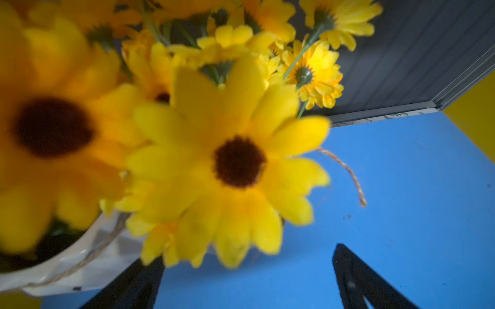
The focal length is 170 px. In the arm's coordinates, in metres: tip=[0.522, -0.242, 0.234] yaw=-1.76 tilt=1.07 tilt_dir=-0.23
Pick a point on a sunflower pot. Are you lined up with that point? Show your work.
Sunflower pot: at (102, 271)
Going straight down, the gripper lands at: (242, 263)
Gap right in the picture ≈ -0.083 m
Gap up in the picture ≈ -0.007 m
Picture right, in the arm's axes = (cos(yaw), sin(yaw)) = (cos(-1.76), sin(-1.76)) = (-0.188, -0.982)
Picture up, in the arm's axes = (-sin(yaw), cos(yaw)) = (0.982, -0.188)
Move = gap right × picture right + gap up × picture up = -0.083 × (-0.188, -0.982) + (-0.007) × (0.982, -0.188) = (0.009, 0.083) m
Target = tip + move = (0.522, -0.242) + (0.009, 0.083) = (0.531, -0.159) m
Length of the move = √(0.009² + 0.083²) = 0.083 m
Lined up (within 0.02 m)? 0.083 ≥ 0.02, so no
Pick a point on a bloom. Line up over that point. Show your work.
Bloom: at (346, 16)
Going straight down, the gripper lands at: (242, 263)
Gap right in the picture ≈ 0.041 m
Gap up in the picture ≈ 0.082 m
Picture right, in the arm's axes = (cos(yaw), sin(yaw)) = (cos(-1.76), sin(-1.76)) = (-0.188, -0.982)
Picture up, in the arm's axes = (-sin(yaw), cos(yaw)) = (0.982, -0.188)
Move = gap right × picture right + gap up × picture up = 0.041 × (-0.188, -0.982) + 0.082 × (0.982, -0.188) = (0.073, -0.056) m
Target = tip + move = (0.522, -0.242) + (0.073, -0.056) = (0.595, -0.298) m
Length of the move = √(0.073² + (-0.056)²) = 0.092 m
Lined up before moving (within 0.02 m)? 0.092 ≥ 0.02, so no
